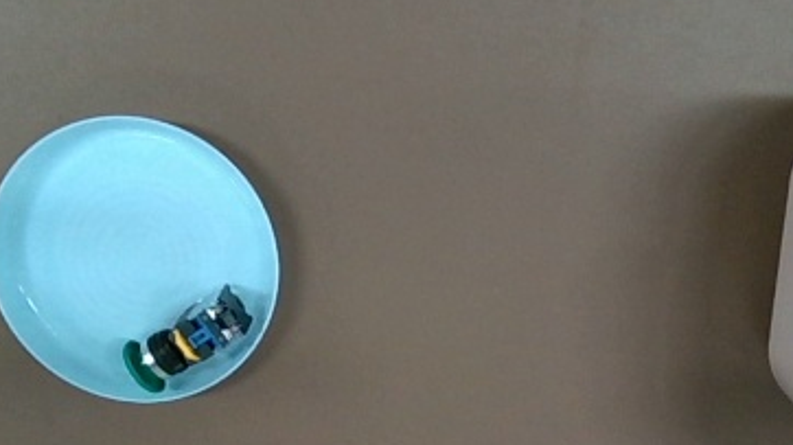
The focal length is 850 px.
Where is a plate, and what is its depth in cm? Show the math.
Location: (95, 240)
Edges: (133, 117), (133, 402)
Apparent span = 402 - 117 = 285 px
Physical span: about 18.3 cm
Depth = focal length * physical span / apparent span = 850 * 18.3 / 285 = 54.6 cm
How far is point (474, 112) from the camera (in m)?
0.528
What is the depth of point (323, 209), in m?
0.545
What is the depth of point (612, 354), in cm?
57.3
